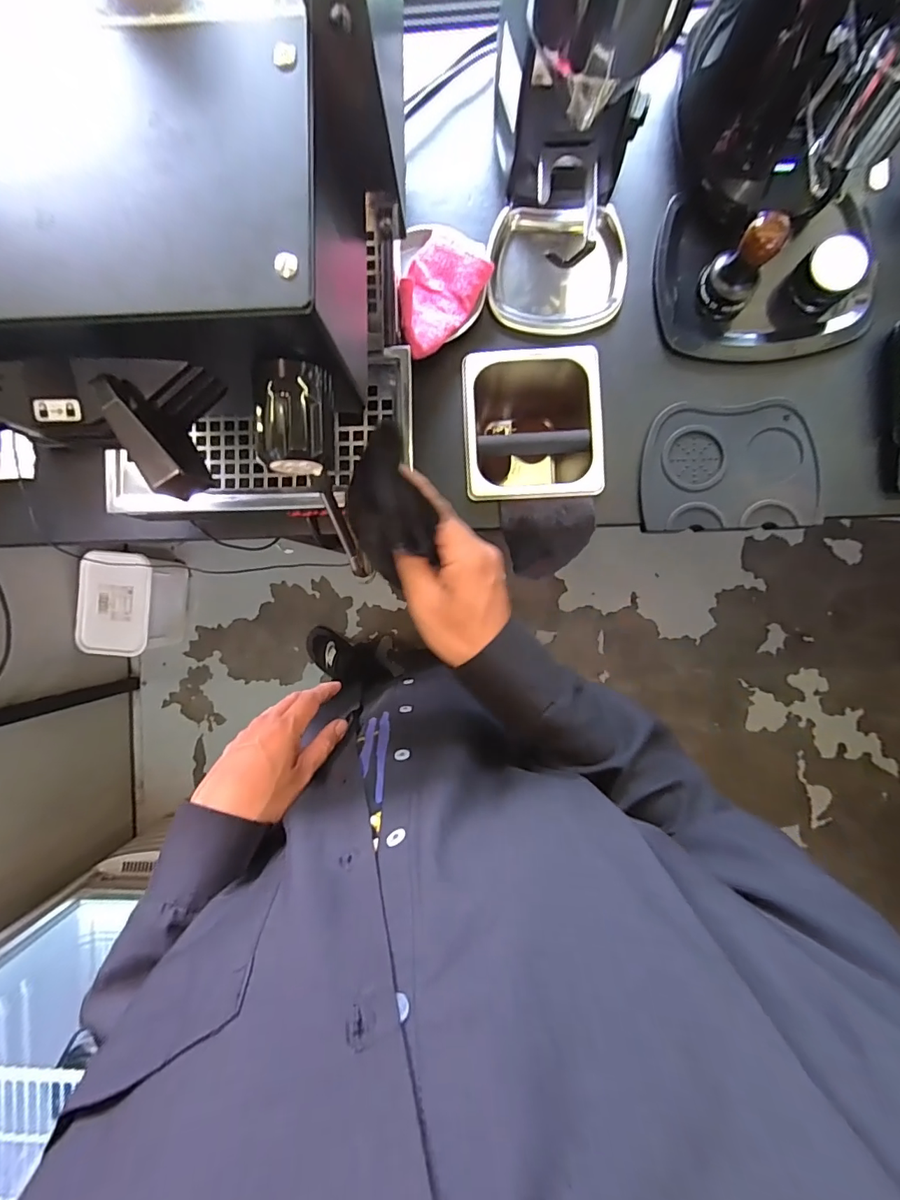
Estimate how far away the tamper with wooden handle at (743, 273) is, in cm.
50.3
